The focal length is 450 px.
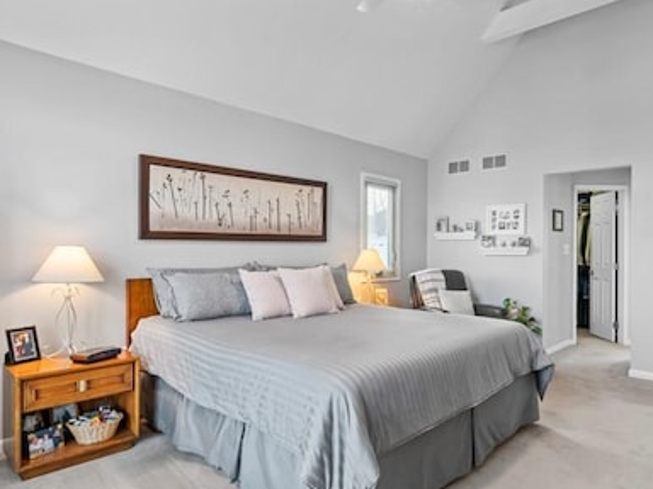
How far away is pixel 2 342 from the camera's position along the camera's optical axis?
9.28ft

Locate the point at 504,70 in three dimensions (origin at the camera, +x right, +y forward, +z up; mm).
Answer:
(2078, 5163, 2023)

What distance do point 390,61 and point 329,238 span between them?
6.02 feet

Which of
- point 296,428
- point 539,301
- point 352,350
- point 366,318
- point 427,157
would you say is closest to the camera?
point 296,428

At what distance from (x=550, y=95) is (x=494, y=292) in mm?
2278

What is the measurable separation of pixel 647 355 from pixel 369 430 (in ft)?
12.1

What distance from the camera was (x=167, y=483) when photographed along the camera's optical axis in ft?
7.80

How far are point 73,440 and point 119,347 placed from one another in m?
0.63

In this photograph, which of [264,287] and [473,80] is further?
[473,80]

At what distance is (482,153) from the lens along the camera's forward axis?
5.39 meters

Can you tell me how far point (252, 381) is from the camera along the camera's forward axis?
82.9 inches

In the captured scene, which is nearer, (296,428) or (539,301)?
(296,428)

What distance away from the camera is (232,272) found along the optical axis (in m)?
3.51

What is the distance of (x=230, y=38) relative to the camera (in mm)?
3392

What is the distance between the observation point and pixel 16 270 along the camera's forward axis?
2.86 metres

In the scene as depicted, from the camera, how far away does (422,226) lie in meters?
5.86

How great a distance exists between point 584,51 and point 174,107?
404 cm

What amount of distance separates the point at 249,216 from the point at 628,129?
12.2 feet

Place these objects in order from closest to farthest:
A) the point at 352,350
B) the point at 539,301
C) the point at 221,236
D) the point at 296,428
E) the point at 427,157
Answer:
the point at 296,428, the point at 352,350, the point at 221,236, the point at 539,301, the point at 427,157

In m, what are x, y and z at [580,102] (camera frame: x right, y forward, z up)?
(2.64, 4.55, 1.47)

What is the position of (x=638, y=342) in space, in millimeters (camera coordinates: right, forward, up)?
(2994, 4134, -935)

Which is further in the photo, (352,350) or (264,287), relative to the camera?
(264,287)

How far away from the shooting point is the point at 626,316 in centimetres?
551
